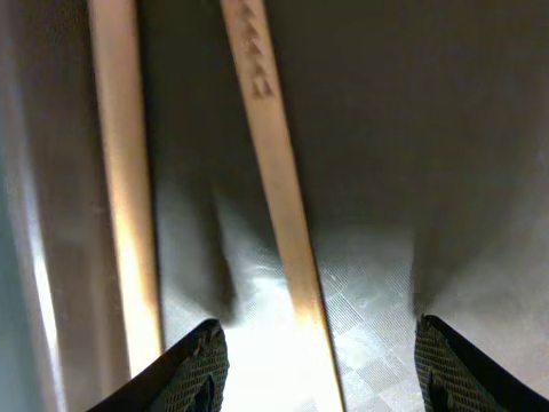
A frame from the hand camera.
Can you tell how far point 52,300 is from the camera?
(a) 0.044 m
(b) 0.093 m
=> b
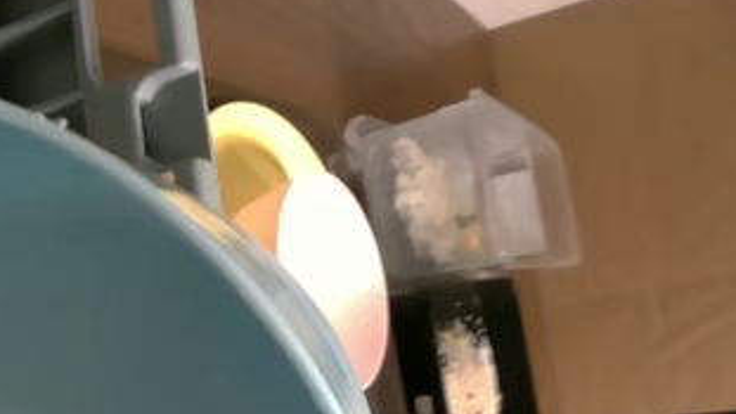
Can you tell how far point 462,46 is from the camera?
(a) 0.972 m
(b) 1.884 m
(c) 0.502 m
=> a
